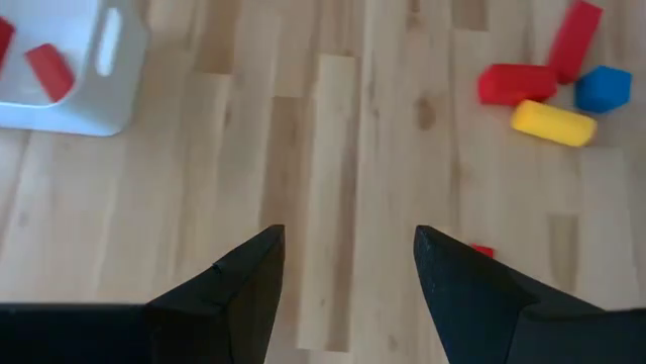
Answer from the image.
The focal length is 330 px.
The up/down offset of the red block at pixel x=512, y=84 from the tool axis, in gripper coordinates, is 4.0cm up.
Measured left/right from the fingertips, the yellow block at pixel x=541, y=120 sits 18.9cm right.
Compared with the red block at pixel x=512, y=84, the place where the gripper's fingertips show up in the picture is lower.
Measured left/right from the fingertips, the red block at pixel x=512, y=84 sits 16.3cm right.
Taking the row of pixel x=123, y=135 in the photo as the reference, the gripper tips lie below it.
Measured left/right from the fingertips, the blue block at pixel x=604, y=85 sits 25.0cm right.
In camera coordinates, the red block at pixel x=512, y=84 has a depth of 30.1cm.
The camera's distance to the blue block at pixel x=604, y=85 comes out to 30.3cm.
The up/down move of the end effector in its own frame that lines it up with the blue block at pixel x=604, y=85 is 4.0cm up.
